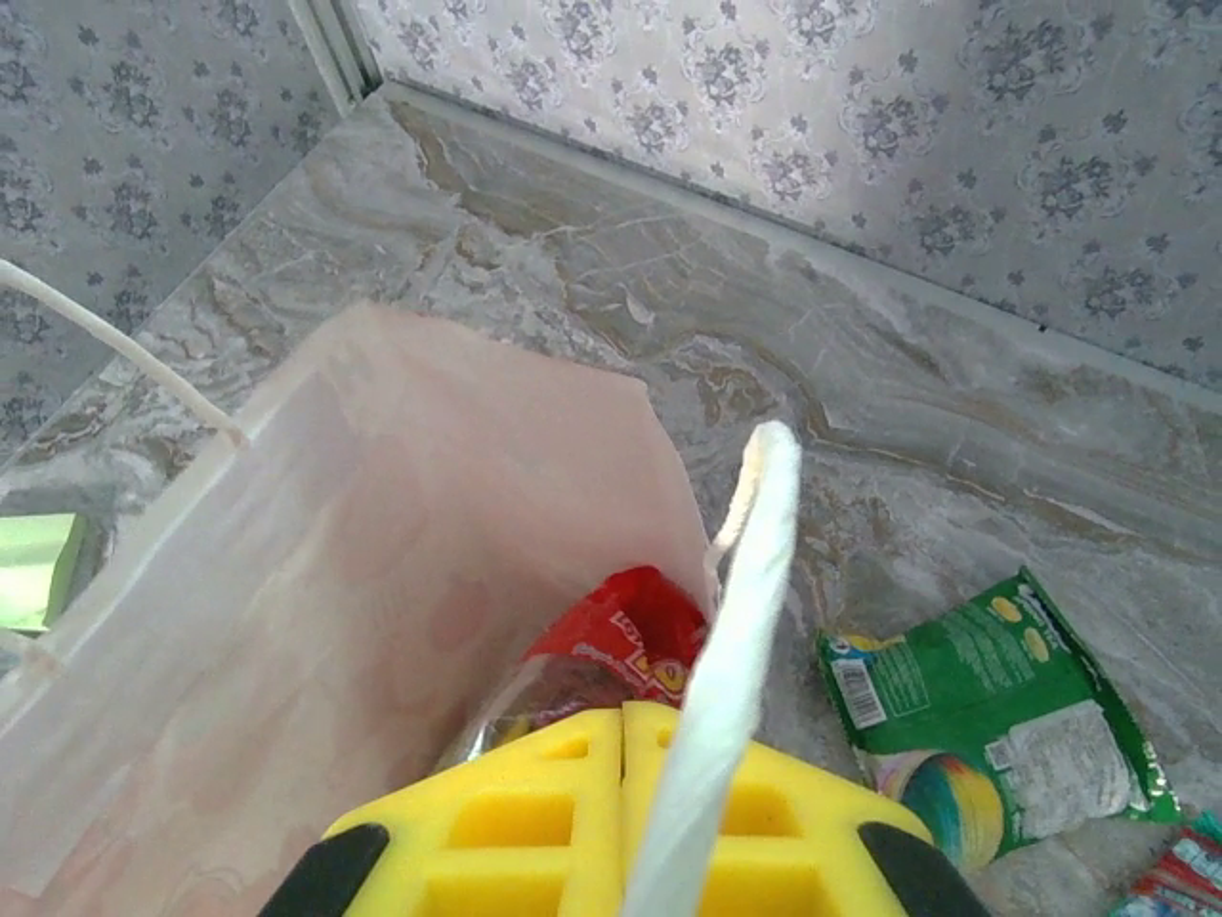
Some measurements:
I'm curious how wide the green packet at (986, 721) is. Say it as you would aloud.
One hundred thirty-nine millimetres.
